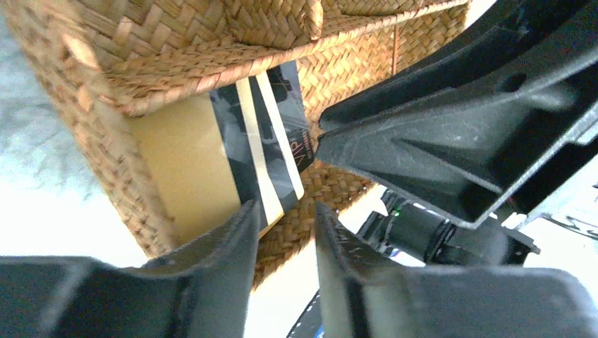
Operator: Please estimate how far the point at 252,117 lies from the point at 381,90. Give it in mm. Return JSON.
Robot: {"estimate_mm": 65}
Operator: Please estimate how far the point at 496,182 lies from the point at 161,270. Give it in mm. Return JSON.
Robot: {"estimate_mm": 127}
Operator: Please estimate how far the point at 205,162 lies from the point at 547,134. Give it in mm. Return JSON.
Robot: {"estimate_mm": 129}
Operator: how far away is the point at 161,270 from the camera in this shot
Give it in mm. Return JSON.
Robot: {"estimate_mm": 66}
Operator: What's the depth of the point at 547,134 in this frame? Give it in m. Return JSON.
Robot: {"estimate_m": 0.109}
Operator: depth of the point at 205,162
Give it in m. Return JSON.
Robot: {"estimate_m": 0.123}
